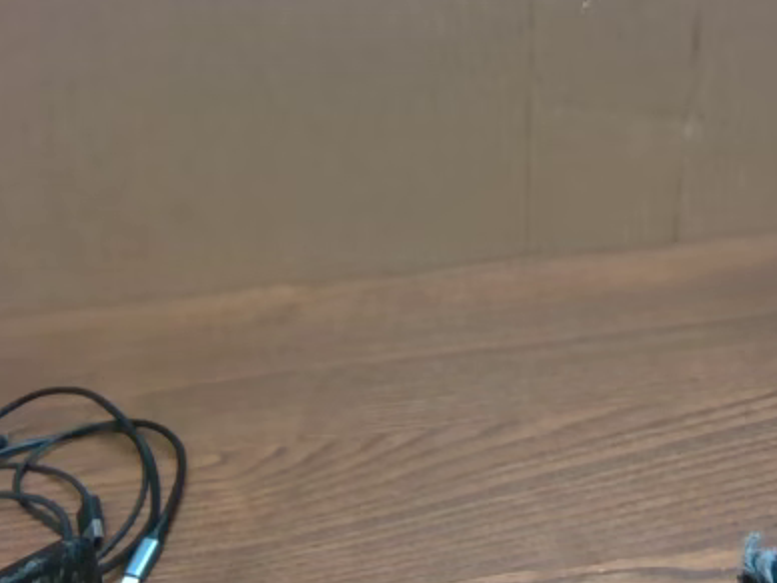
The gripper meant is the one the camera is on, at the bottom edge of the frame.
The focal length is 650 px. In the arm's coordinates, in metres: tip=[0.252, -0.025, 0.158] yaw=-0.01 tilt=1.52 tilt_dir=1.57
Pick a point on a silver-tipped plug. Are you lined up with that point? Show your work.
Silver-tipped plug: pixel (135, 579)
Spot straight below the gripper: below the image
Offset right in the image ≈ -0.153 m
Offset up in the image ≈ 0.151 m
Image right, in the arm's axes = (cos(yaw), sin(yaw)) = (cos(-0.01), sin(-0.01)) = (1.000, -0.010)
Image up, in the arm's axes = (-sin(yaw), cos(yaw)) = (0.010, 1.000)
Move = offset right × image right + offset up × image up = -0.153 × (1.000, -0.010) + 0.151 × (0.010, 1.000) = (-0.151, 0.153) m
Target = tip + move = (0.252, -0.025) + (-0.151, 0.153) = (0.101, 0.128) m
Length of the move = √((-0.151)² + 0.153²) = 0.215 m
Lined up (within 0.02 m)? 0.215 ≥ 0.02, so no
